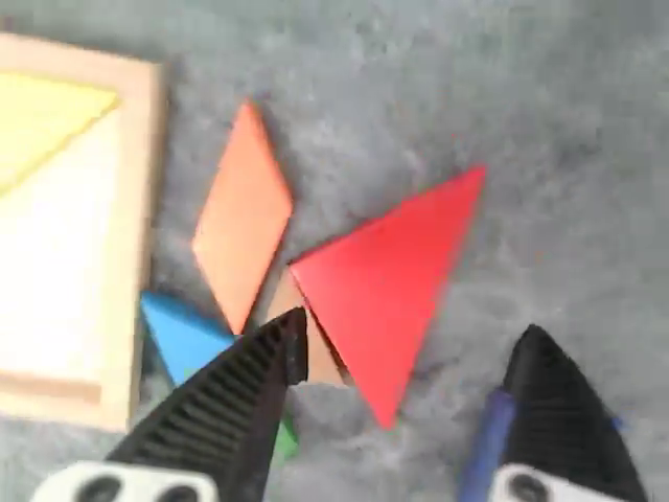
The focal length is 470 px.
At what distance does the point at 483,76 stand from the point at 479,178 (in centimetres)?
3.2

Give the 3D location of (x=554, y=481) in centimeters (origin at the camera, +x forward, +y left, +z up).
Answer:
(7.2, -3.2, -3.5)

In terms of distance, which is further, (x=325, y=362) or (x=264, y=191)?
(x=325, y=362)

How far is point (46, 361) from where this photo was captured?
16.6cm

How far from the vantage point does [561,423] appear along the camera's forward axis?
8.7 cm

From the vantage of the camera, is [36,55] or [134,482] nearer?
[134,482]

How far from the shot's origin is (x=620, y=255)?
16.4cm

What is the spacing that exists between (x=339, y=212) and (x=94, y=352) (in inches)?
3.90

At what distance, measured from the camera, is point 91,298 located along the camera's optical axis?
16.2cm

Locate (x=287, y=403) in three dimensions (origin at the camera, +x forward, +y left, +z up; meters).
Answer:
(0.175, 0.021, -0.056)

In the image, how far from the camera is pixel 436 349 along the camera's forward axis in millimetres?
171

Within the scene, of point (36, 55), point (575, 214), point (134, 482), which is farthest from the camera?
point (575, 214)

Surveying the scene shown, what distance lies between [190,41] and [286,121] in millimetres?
38

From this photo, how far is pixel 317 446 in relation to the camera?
17.9 cm

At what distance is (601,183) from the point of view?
158mm

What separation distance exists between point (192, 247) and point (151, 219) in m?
0.016

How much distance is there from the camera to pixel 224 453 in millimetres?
81

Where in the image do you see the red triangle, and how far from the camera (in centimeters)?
(392, 282), 15.6 centimeters
